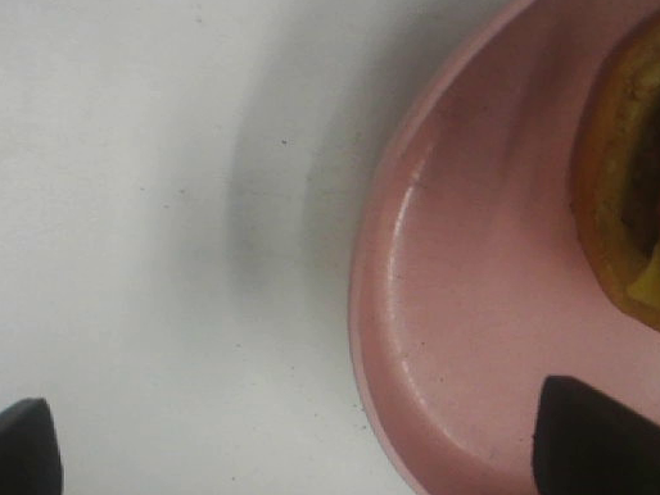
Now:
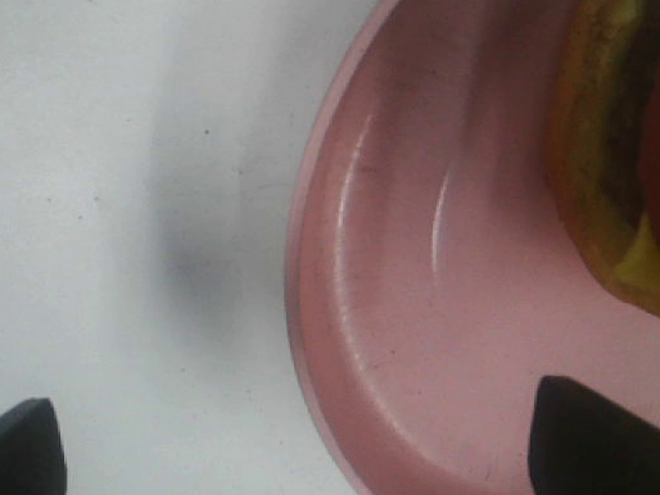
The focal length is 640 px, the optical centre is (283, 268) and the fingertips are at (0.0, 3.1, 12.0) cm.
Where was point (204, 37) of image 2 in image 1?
[292, 61]
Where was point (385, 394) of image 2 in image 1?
[415, 378]
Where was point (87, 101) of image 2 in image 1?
[185, 107]
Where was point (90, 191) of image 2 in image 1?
[178, 185]
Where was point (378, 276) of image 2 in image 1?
[420, 277]
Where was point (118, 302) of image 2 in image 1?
[188, 282]
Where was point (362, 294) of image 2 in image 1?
[406, 291]
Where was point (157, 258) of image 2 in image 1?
[227, 247]
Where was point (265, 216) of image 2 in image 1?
[324, 217]
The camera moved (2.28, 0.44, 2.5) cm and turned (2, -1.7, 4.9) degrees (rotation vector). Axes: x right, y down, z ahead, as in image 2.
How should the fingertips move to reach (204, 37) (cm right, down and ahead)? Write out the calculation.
Match in image 1: (292, 61)
Lens distortion: small
Without the rotation = (292, 61) rotated by (-2, 1.7, -4.9) degrees = (294, 84)
Shift in x = 294 − 204 = 90 px
Pixels from centre = 294 − 283 = 11 px
Depth = (focal length × move right − pixels from centre × move ahead) ÷ shift = (640 × 2.28 − 11 × 2.5) ÷ 90 = (1459.2 − 27.5) ÷ 90 = 1431.7 ÷ 90 = 15.9 cm
Right of the camera = (x − centre x) × depth ÷ focal length = (204 − 283) × 15.9 ÷ 640 = -2.0 cm
Down from the camera = (y − centre y) × depth ÷ focal length = (37 − 268) × 15.9 ÷ 640 = -5.7 cm
Offset = (right, down, depth) − fingertips = (-2.0, -5.7, 15.9) − (0.0, 3.1, 12.0) = (-2.0, -8.8, 3.9) cm
Is that point where the fingertips would close? no
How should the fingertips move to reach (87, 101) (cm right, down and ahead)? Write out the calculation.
Match in image 1: (185, 107)
Lens distortion: small
Without the rotation = (185, 107) rotated by (-2, 1.7, -4.9) degrees = (193, 139)
Shift in x = 193 − 87 = 106 px
Pixels from centre = 193 − 283 = -90 px
Depth = (focal length × move right − pixels from centre × move ahead) ÷ shift = (640 × 2.28 − (-90) × 2.5) ÷ 106 = (1459.2 − (-225)) ÷ 106 = 1684.2 ÷ 106 = 15.9 cm
Right of the camera = (x − centre x) × depth ÷ focal length = (87 − 283) × 15.9 ÷ 640 = -4.9 cm
Down from the camera = (y − centre y) × depth ÷ focal length = (101 − 268) × 15.9 ÷ 640 = -4.1 cm
Offset = (right, down, depth) − fingertips = (-4.9, -4.1, 15.9) − (0.0, 3.1, 12.0) = (-4.9, -7.2, 3.9) cm
Is that point where the fingertips would close? no
